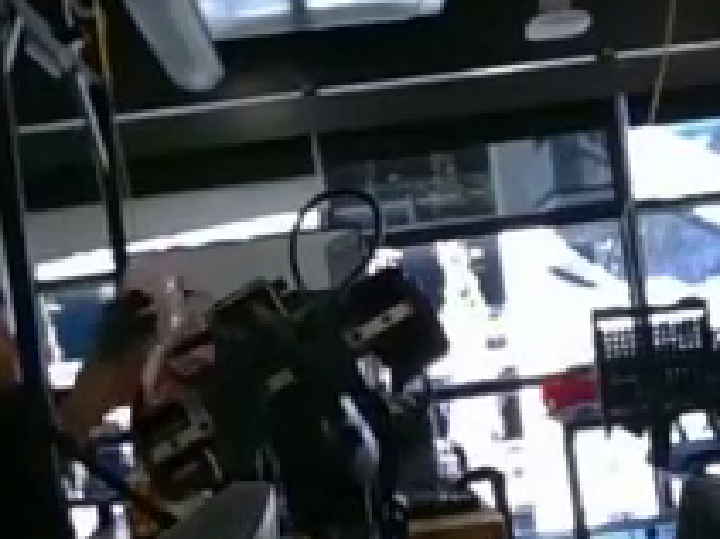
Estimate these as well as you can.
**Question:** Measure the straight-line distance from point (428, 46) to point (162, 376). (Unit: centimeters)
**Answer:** 423.6

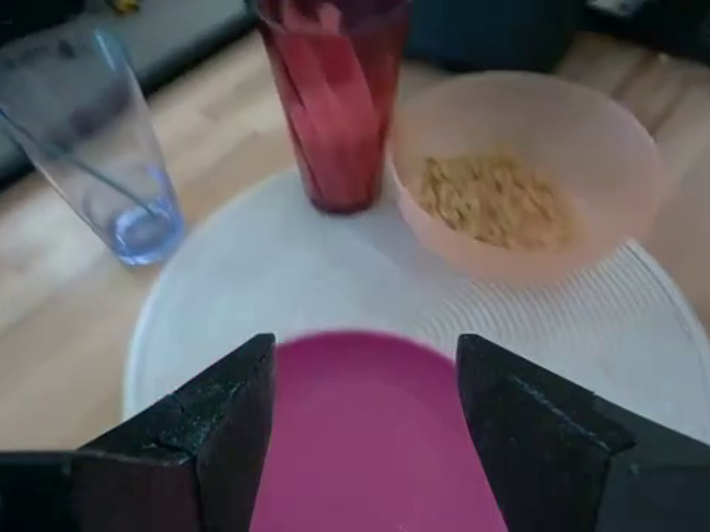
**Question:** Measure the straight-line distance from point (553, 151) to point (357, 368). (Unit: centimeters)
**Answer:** 23.3

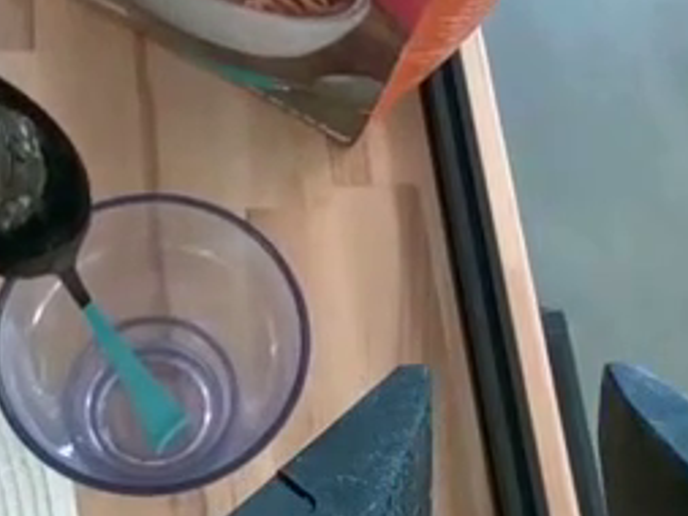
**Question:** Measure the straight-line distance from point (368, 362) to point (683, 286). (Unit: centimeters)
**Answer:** 115.0

